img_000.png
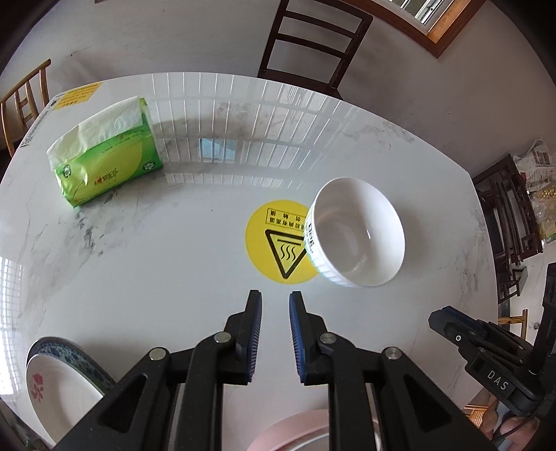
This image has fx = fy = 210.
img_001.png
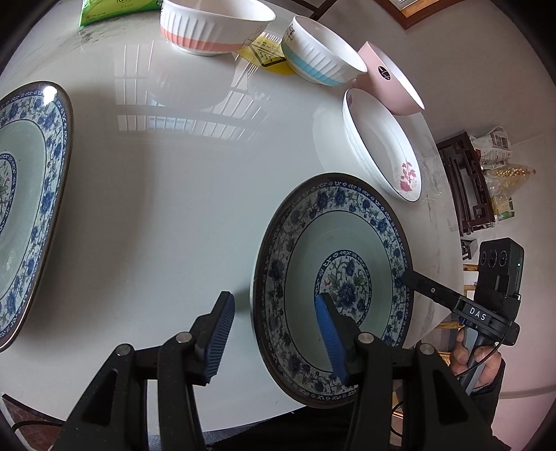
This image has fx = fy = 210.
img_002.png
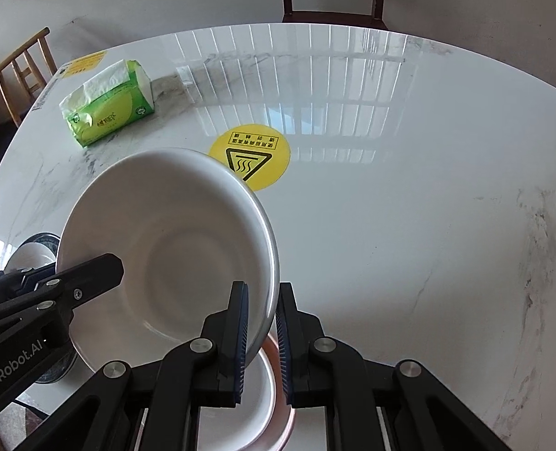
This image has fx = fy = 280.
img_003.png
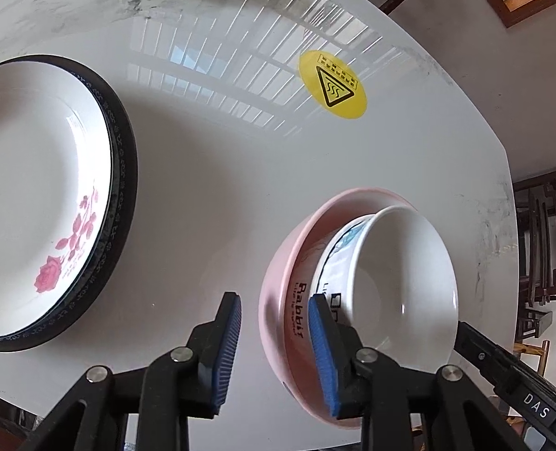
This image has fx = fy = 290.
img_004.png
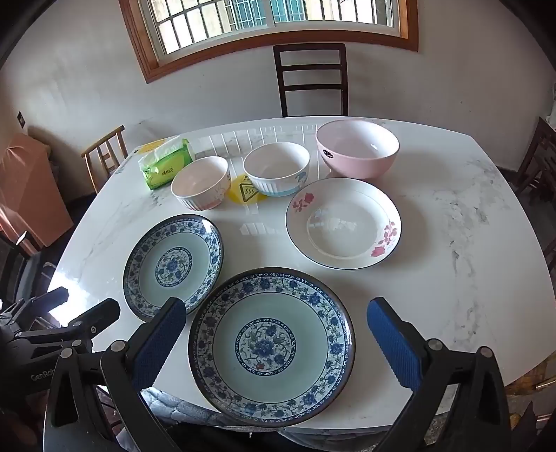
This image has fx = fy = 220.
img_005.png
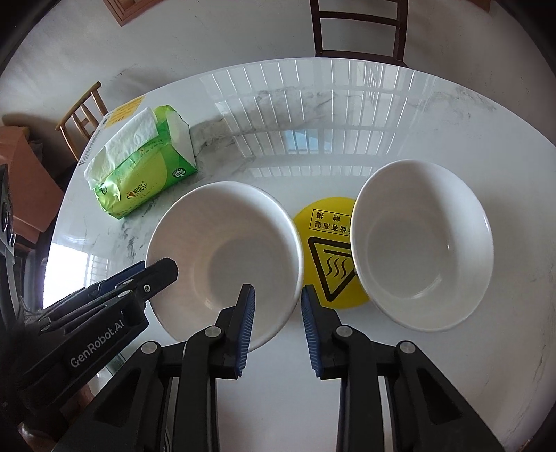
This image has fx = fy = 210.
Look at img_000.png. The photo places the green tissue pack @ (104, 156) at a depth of 16 centimeters.
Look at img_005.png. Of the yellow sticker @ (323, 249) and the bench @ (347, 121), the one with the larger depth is the bench.
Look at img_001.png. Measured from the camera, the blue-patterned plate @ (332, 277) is 16 centimeters away.
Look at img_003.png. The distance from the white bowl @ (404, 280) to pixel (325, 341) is 12 centimeters.
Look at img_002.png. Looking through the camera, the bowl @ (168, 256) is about 16 centimeters away.
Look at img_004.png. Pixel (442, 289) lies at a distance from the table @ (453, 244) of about 9 centimeters.
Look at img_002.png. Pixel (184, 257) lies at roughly 16 centimeters from the camera.
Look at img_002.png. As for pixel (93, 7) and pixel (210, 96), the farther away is pixel (93, 7).
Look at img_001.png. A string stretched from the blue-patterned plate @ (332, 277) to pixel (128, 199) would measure 16 centimeters.
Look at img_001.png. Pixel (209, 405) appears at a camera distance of 10 centimeters.
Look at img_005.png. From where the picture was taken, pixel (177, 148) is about 19 centimeters away.
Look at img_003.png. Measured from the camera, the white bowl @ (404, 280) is 18 centimeters away.
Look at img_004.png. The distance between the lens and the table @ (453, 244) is 27 centimeters.
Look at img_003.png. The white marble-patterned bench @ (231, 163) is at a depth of 21 centimeters.
